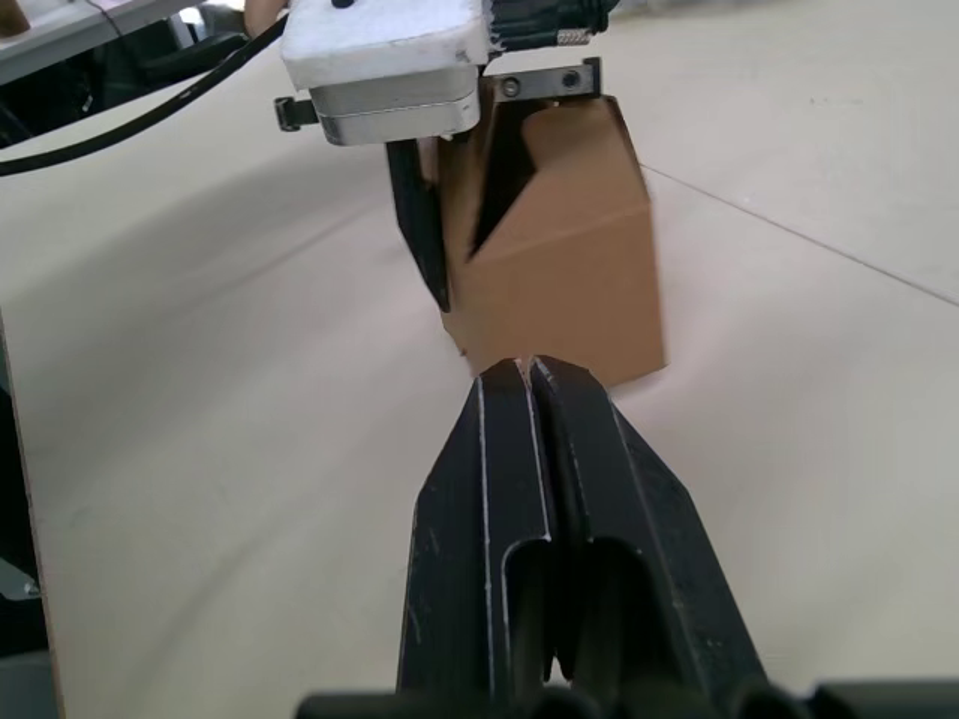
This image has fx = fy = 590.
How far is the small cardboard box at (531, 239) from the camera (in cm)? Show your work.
Real span: about 6.2 cm
Edge pixels: (445, 243), (650, 234)
Apparent span = sqrt((650 - 445)^2 + (243 - 234)^2) = 205 px
Depth = focal length * real span / apparent span = 590 * 6.2 / 205 = 17.8 cm
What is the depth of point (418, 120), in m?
0.143
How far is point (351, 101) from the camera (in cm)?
13.8
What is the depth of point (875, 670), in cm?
13.4
